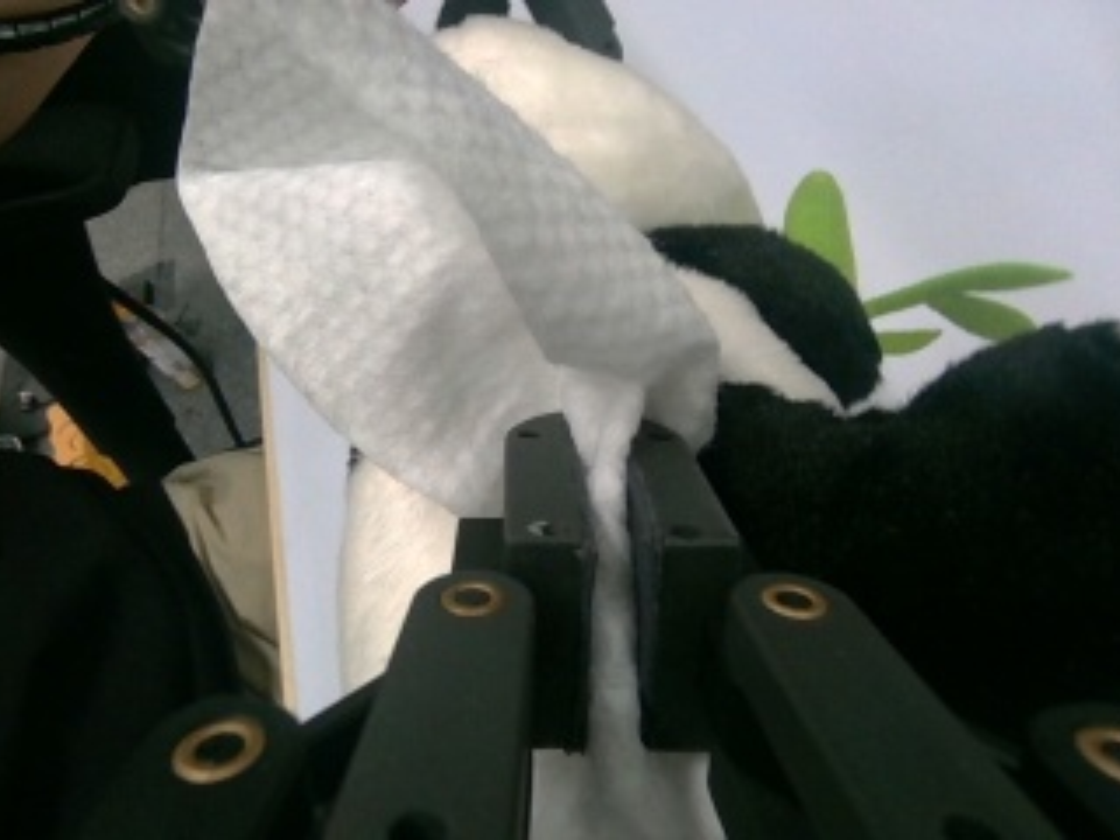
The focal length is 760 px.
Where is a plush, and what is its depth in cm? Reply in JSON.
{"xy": [1002, 505], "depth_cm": 9.0}
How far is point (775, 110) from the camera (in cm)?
33.9
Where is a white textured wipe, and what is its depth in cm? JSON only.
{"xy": [463, 306], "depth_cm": 10.2}
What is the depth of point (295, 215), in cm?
10.4
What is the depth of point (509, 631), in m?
0.065
